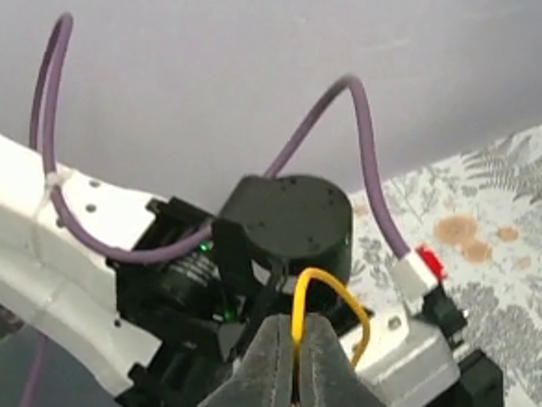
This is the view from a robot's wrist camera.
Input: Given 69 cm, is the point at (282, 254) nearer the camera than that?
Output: Yes.
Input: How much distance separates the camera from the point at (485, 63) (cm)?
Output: 85.9 cm.
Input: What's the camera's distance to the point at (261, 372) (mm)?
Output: 106 mm.
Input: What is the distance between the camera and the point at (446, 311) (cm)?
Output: 30.9 cm.
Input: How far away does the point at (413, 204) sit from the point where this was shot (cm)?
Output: 82.2 cm.
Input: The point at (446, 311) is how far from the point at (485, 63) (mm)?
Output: 615 mm.
